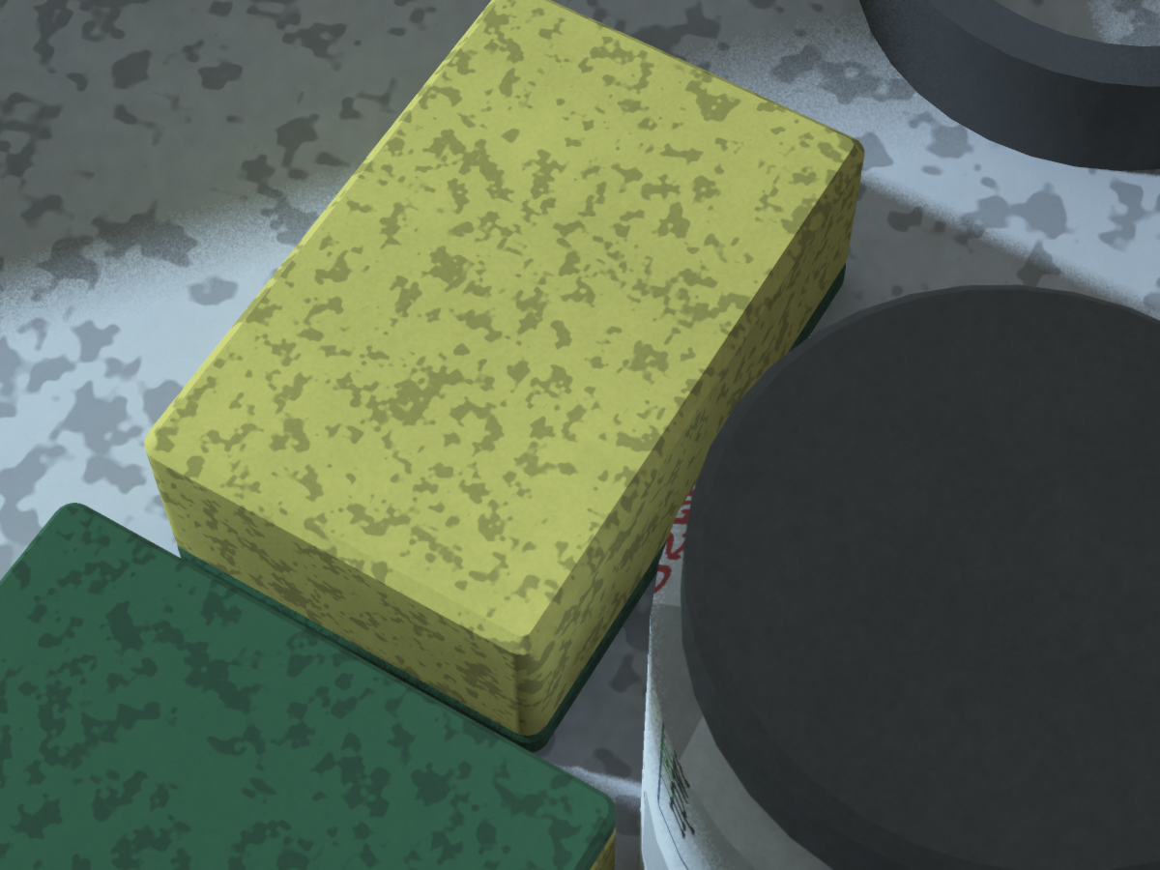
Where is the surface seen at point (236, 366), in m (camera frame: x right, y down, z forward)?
(-0.052, -0.010, 0.355)

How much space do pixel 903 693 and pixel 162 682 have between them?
4.96 inches

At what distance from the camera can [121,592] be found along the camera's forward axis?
33.8 cm

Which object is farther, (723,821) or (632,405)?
(632,405)

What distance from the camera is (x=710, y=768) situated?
262 millimetres

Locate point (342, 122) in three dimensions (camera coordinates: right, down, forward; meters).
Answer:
(-0.044, -0.058, 0.428)

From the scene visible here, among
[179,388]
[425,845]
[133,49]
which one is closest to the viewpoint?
[425,845]

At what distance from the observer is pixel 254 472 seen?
13.61 inches

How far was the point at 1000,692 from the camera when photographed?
0.247 metres

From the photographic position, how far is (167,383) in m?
0.400

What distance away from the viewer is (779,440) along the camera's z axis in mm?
263

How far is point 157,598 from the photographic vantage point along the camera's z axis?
1.108 ft

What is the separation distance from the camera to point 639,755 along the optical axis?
365 mm

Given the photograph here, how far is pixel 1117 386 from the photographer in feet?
0.875

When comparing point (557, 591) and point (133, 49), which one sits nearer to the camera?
point (557, 591)

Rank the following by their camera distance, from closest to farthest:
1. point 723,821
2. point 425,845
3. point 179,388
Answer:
point 723,821 → point 425,845 → point 179,388

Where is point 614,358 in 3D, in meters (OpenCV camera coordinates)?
(0.005, -0.012, 0.356)

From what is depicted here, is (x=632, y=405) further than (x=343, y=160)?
No

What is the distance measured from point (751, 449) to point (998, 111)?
175mm

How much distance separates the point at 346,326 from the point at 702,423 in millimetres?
57

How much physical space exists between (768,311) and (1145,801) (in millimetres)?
141

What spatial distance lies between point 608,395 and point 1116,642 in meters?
0.118

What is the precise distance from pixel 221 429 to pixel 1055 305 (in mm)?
135
